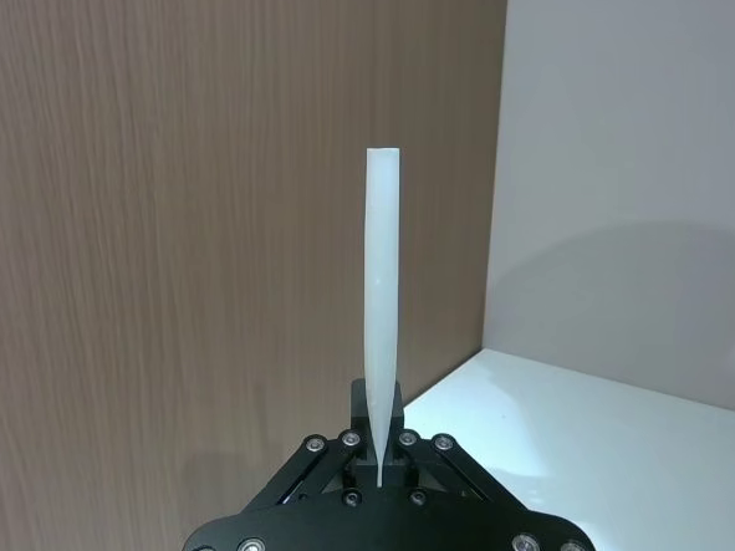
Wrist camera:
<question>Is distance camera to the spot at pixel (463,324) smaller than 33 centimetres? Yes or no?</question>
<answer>no</answer>
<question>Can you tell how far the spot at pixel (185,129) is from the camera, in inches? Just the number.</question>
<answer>12.8</answer>
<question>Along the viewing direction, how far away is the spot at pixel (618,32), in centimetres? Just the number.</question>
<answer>62.1</answer>
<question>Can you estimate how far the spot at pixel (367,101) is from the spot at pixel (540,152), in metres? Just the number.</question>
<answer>0.338</answer>
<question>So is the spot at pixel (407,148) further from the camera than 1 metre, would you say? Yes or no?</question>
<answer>no</answer>
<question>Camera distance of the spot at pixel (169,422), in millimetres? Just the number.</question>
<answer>352</answer>
